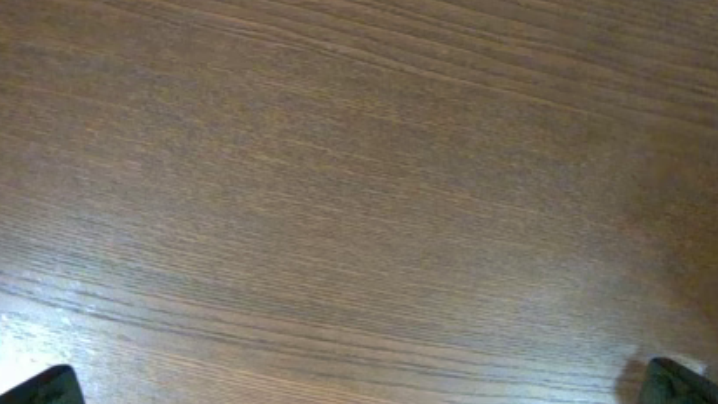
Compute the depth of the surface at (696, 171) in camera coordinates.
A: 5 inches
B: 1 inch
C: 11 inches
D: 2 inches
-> C
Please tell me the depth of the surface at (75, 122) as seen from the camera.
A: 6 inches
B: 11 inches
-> B
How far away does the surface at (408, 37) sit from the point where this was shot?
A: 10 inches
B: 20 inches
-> A
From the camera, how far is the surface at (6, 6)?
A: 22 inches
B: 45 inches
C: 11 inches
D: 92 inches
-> C
